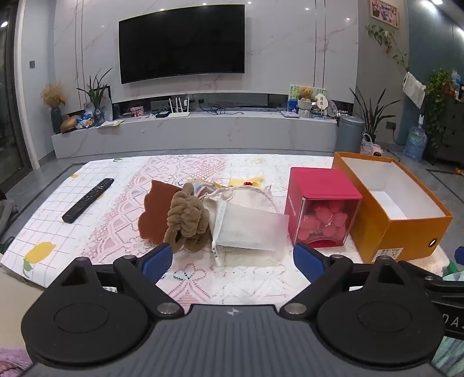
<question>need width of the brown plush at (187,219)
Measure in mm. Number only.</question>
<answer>69</answer>
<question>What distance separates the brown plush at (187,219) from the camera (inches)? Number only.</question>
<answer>12.4</answer>
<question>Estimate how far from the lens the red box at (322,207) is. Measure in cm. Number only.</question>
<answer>35.1</answer>
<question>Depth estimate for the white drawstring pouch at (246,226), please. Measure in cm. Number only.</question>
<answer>36.8</answer>
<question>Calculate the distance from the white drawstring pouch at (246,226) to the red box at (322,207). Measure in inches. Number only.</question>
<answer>5.3</answer>
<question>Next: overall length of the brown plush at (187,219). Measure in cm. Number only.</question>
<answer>12.2</answer>
